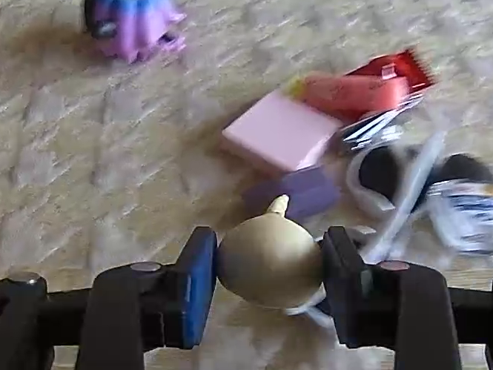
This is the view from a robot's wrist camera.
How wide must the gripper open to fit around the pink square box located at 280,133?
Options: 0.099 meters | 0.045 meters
0.045 meters
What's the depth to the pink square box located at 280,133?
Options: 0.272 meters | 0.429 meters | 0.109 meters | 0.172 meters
0.272 meters
